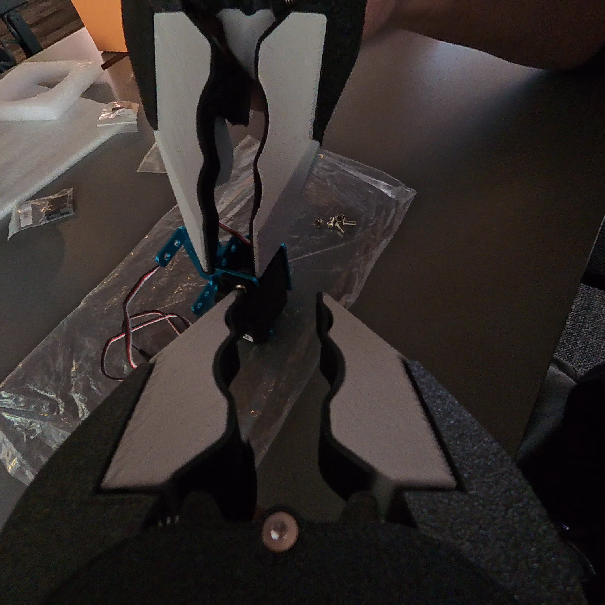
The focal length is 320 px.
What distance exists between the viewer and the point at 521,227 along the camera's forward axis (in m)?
0.230

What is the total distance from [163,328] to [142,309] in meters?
0.025

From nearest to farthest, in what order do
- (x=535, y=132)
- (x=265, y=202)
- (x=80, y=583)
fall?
1. (x=80, y=583)
2. (x=265, y=202)
3. (x=535, y=132)

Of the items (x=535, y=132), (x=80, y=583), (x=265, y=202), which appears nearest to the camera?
(x=80, y=583)

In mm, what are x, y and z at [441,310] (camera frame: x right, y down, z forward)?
(83, 6, 199)

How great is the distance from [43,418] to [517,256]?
12.31 inches

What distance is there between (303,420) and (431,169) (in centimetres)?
22.1

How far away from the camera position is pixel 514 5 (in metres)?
0.241

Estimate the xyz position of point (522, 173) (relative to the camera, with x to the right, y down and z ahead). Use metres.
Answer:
(0.163, -0.094, 0.258)

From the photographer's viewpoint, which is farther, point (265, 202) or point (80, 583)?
point (265, 202)

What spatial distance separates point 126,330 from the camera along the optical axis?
7.01 inches

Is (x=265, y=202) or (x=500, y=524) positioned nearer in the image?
(x=500, y=524)

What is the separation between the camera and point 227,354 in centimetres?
9.7

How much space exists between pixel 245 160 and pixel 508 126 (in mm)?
225

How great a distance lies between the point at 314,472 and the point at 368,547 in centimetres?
11.6

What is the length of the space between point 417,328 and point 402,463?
0.138 m

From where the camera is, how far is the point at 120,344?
0.202 metres

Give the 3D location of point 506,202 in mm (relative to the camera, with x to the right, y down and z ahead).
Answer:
(144, -69, 243)

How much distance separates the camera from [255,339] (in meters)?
0.179

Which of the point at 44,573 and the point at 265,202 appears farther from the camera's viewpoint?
the point at 265,202

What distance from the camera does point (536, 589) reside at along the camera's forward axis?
4.8 cm

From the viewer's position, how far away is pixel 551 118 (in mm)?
289

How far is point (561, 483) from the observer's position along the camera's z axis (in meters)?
0.203
